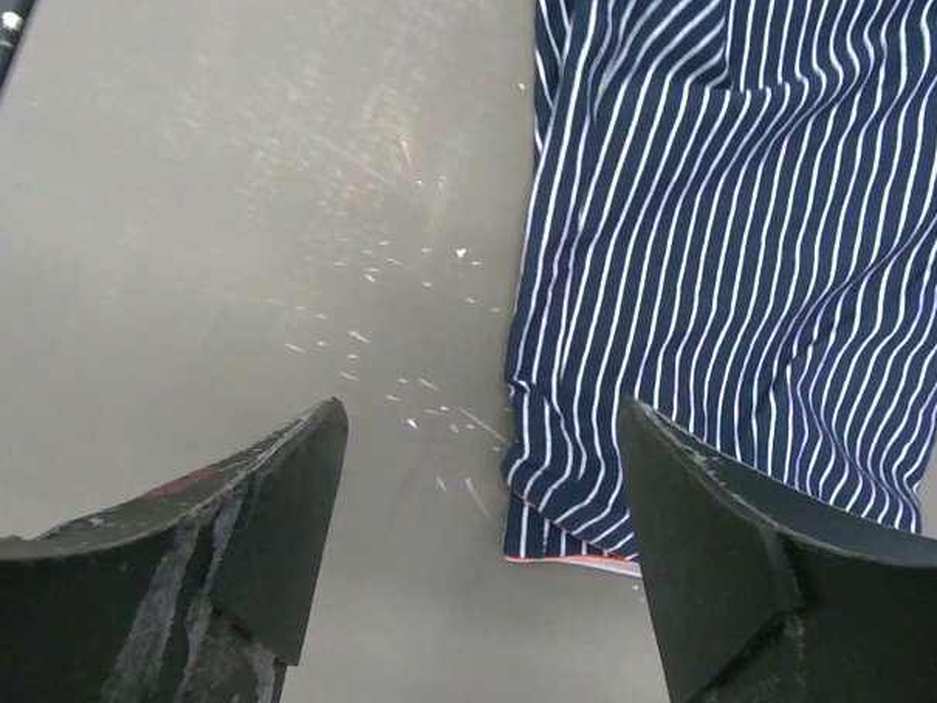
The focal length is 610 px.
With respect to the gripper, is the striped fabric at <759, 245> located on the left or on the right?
Right.
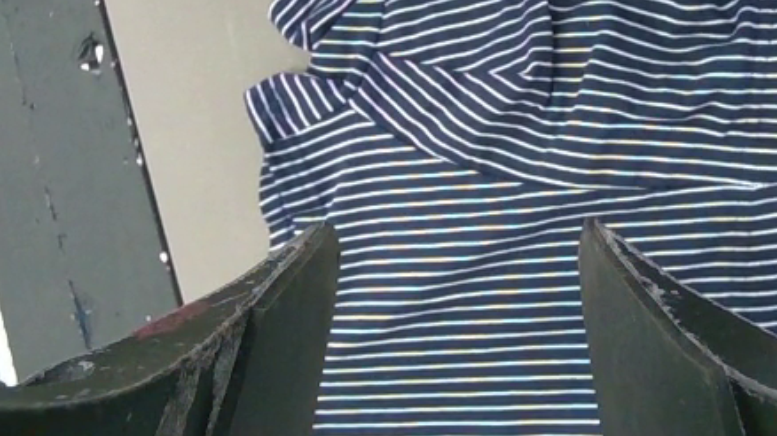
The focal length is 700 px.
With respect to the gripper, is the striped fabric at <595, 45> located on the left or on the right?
Right.
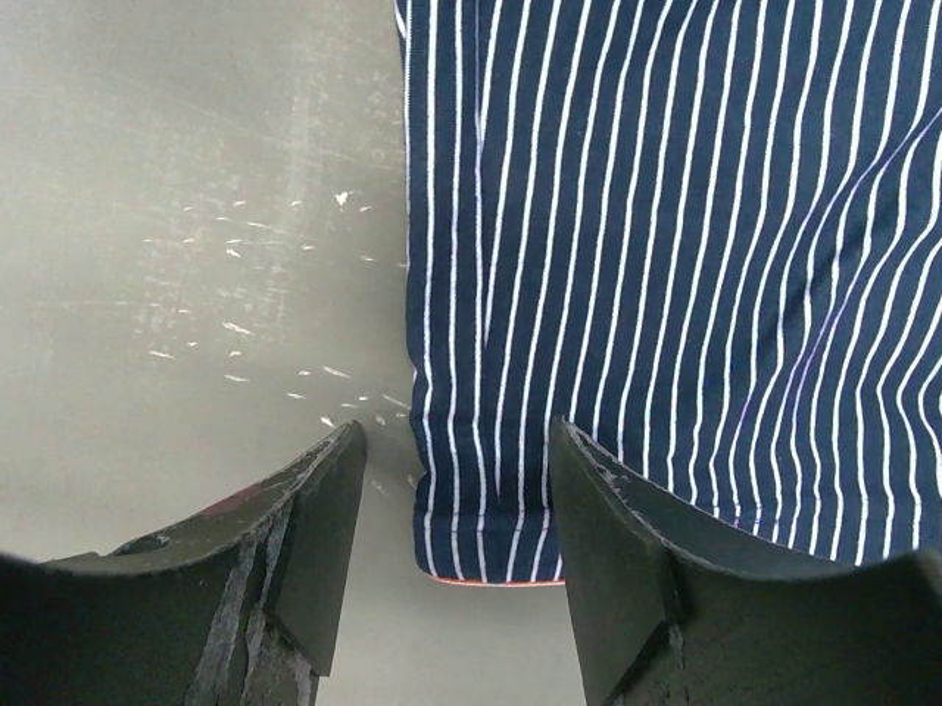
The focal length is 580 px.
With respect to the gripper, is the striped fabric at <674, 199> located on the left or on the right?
Right.
